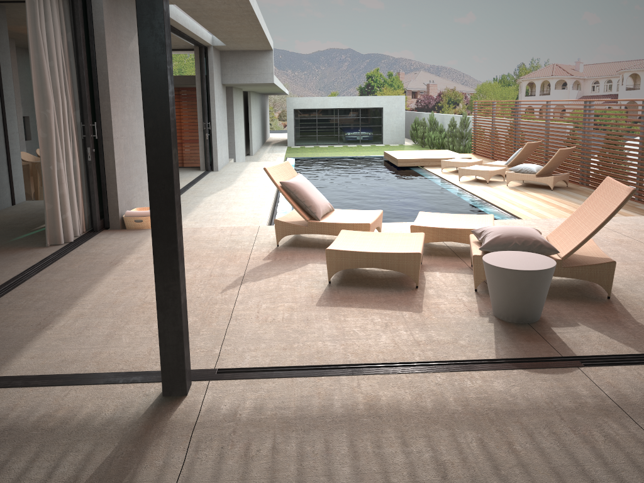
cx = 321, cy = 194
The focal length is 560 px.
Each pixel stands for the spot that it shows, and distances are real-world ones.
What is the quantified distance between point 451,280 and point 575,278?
939 millimetres

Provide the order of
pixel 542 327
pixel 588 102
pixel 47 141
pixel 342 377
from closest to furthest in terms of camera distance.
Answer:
pixel 342 377 < pixel 542 327 < pixel 47 141 < pixel 588 102

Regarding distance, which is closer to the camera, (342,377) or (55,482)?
(55,482)

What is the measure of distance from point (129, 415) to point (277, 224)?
127 inches

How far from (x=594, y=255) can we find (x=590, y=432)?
7.16ft

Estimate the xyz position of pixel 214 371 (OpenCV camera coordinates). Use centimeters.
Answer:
(-59, 97, 305)

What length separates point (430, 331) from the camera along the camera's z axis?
3591 millimetres

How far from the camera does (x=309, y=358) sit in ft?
10.6

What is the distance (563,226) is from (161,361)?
3457 millimetres

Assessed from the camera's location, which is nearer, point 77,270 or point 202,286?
point 202,286

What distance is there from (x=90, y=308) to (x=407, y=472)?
2.81 meters

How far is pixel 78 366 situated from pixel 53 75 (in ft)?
12.4

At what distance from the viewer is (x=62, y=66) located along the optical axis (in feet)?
19.9

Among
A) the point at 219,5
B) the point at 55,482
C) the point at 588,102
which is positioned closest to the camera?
the point at 55,482

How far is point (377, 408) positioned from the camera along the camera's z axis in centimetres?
267

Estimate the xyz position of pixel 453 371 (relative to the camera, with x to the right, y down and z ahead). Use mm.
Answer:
(711, 960, 3012)

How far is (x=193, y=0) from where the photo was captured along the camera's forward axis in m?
8.08

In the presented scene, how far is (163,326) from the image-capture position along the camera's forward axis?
2750 mm

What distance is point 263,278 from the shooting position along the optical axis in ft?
15.5

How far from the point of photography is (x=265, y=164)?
53.7 feet

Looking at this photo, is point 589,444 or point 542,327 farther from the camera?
point 542,327

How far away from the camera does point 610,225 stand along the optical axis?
21.3ft

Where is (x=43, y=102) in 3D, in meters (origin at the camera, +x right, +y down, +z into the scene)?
(-2.86, -0.94, 5.70)
